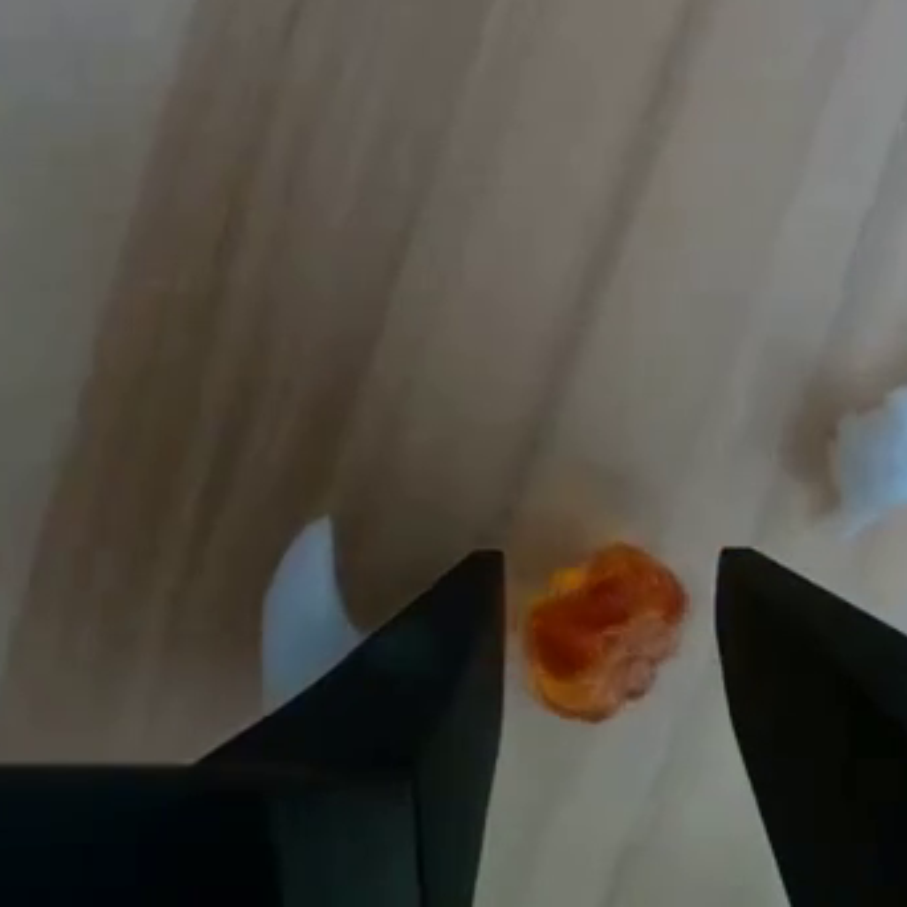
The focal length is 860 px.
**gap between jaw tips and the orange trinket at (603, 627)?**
approximately 0.6 cm

